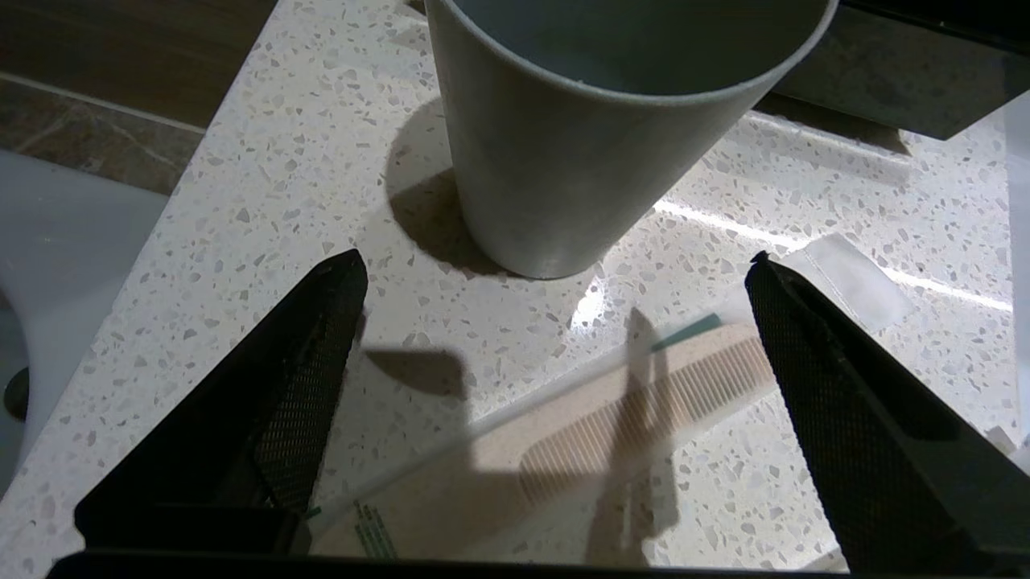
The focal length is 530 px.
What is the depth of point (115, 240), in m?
0.421
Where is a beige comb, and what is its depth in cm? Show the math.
Position in the image: (591, 437)
Edge pixels: (520, 414), (560, 497)
Apparent span = sqrt((560 - 520)^2 + (497 - 414)^2) = 92 px
Real span: about 2.9 cm
Depth = focal length * real span / apparent span = 530 * 2.9 / 92 = 16.7 cm
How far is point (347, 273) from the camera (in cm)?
11.2
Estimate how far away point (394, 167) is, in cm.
19.7
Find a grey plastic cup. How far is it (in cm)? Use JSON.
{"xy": [541, 131], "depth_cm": 9.2}
